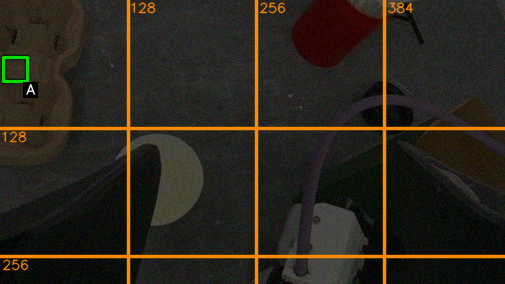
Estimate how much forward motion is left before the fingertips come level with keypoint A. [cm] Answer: 22.1 cm
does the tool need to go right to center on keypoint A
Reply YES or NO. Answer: NO
